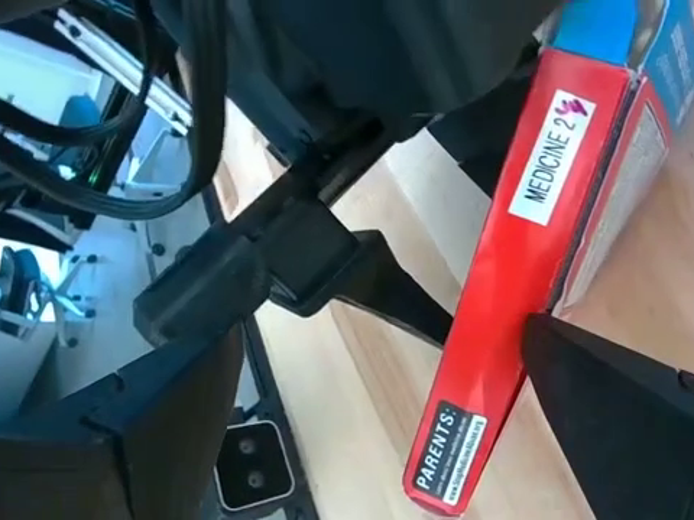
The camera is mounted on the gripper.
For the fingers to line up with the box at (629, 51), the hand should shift 44 millimetres to the right.
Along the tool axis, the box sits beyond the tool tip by 6 millimetres.
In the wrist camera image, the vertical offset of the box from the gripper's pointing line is 62 millimetres up.
